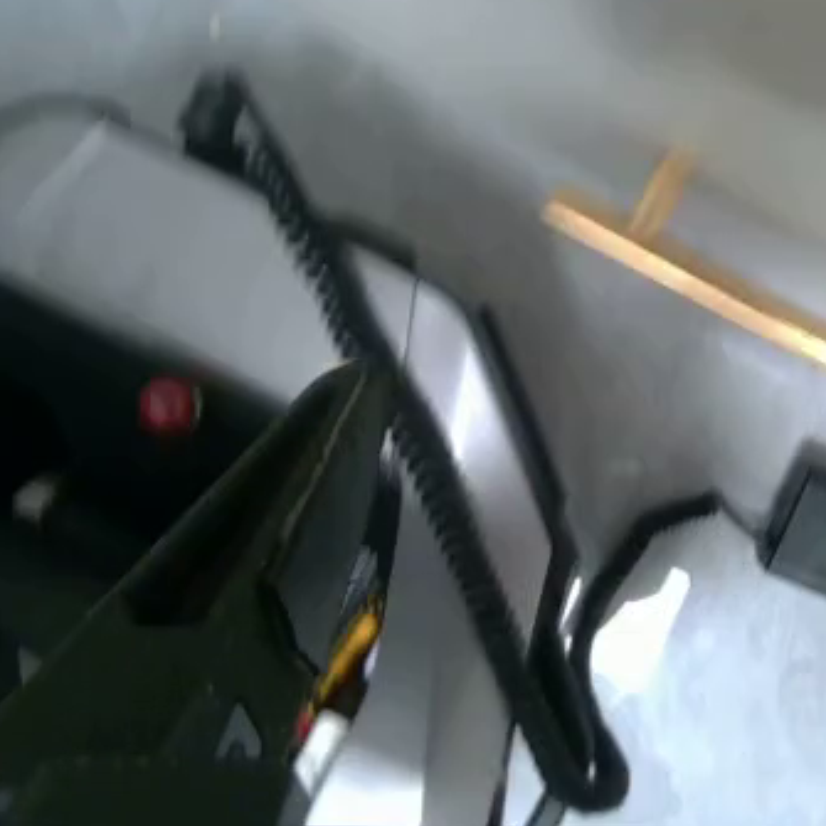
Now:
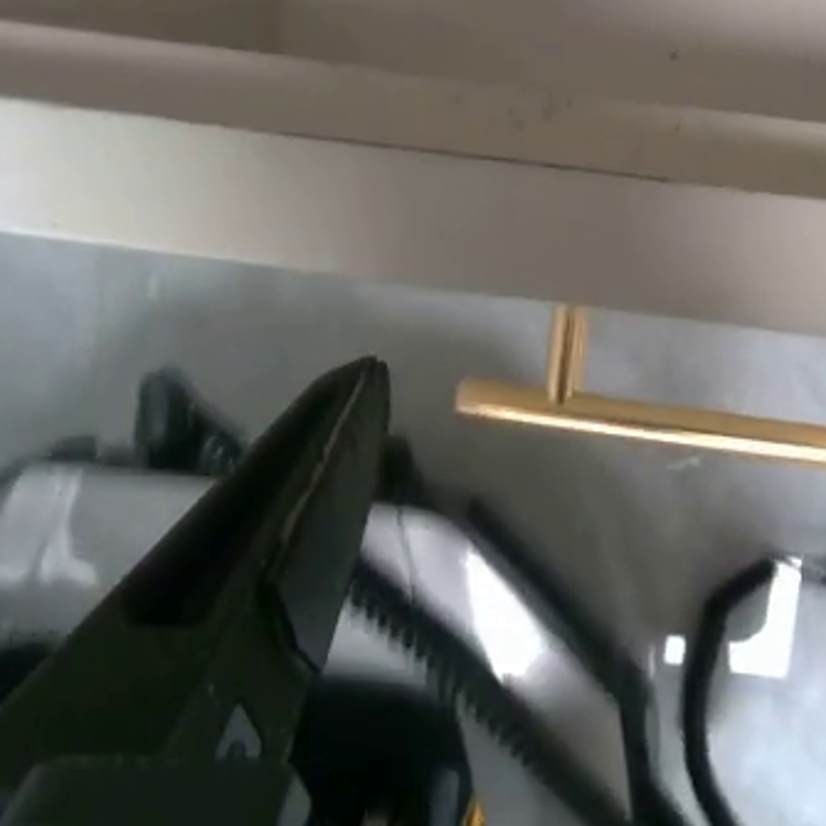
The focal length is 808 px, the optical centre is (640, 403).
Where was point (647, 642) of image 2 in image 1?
[578, 529]
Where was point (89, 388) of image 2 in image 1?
[114, 103]
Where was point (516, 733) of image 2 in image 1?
[452, 529]
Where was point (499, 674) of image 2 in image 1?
[457, 469]
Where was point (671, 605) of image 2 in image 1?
[603, 515]
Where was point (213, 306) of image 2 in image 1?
[269, 68]
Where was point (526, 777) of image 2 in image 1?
[447, 575]
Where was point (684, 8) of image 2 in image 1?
out of view
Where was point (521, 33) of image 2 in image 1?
out of view
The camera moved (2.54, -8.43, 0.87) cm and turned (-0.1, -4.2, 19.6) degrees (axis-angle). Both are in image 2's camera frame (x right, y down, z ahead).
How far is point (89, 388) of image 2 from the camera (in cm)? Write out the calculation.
In image 1: (114, 103)
Lens distortion: small
Without the rotation = (114, 103) rotated by (0.1, 4.2, -19.6) degrees = (128, 291)
Parallax in y = 291 − 388 = -97 px
Pixels from centre = 291 − 403 = -112 px
Depth = (focal length × move down − pixels from centre × move ahead) / parallax = (808 × (-8.43) − (-112) × 0.87) / (-97) = (-6811.44 − (-97.44)) / (-97) = -6714 / (-97) = 69.2 cm
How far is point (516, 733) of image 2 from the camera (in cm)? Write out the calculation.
In image 1: (452, 529)
Lens distortion: small
Without the rotation = (452, 529) rotated by (0.1, 4.2, -19.6) degrees = (564, 571)
Parallax in y = 571 − 733 = -162 px
Pixels from centre = 571 − 403 = 168 px
Depth = (focal length × move down − pixels from centre × move ahead) / parallax = (808 × (-8.43) − 168 × 0.87) / (-162) = (-6811.44 − 146.16) / (-162) = -6957.6 / (-162) = 42.9 cm
